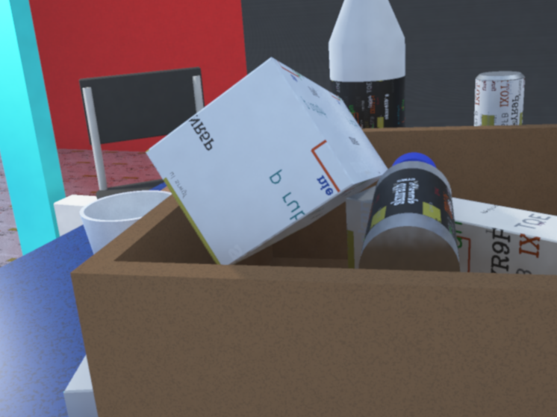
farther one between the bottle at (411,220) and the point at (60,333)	the point at (60,333)
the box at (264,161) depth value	27.3 cm
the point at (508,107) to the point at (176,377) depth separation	40.8 cm
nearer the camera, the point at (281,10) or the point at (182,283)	the point at (182,283)
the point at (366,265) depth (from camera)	27.3 cm
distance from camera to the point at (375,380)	24.3 cm
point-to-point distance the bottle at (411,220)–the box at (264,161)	7.1 cm
